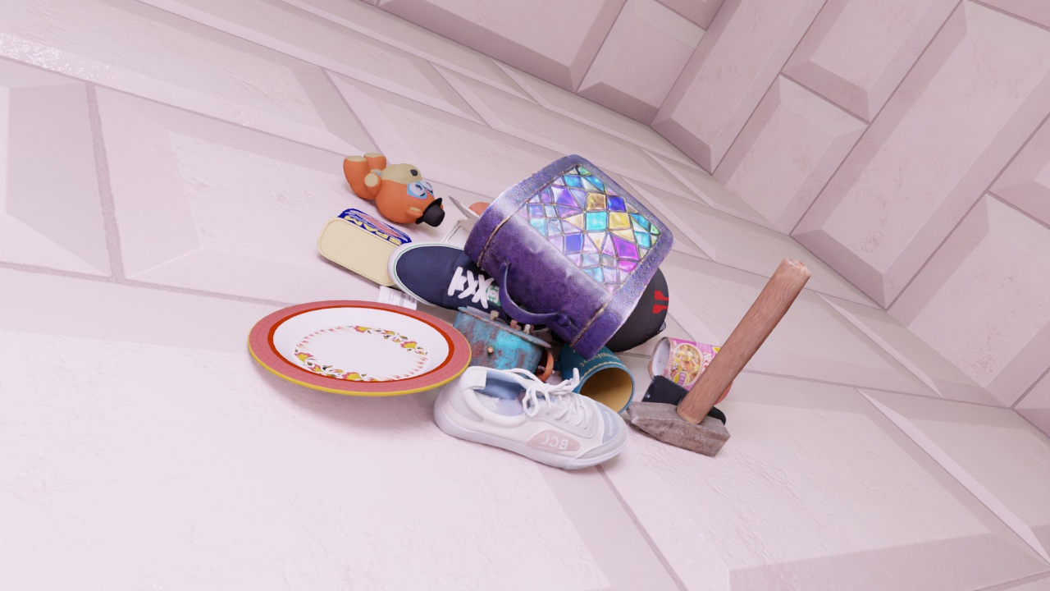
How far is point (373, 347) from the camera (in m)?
0.787
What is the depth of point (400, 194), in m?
1.157
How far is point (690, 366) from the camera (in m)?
1.141
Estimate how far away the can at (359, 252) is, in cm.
101.3
